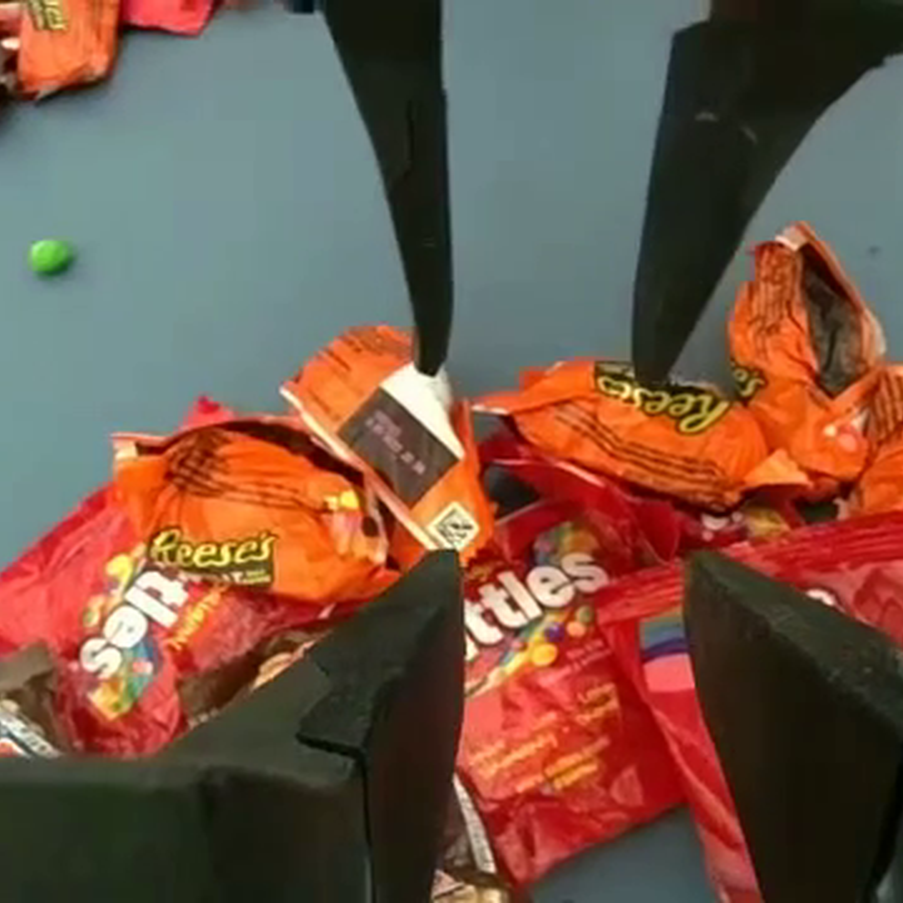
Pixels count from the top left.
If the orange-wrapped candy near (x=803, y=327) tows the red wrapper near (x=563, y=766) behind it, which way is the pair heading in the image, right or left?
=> right
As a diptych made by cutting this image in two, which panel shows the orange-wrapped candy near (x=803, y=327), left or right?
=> right
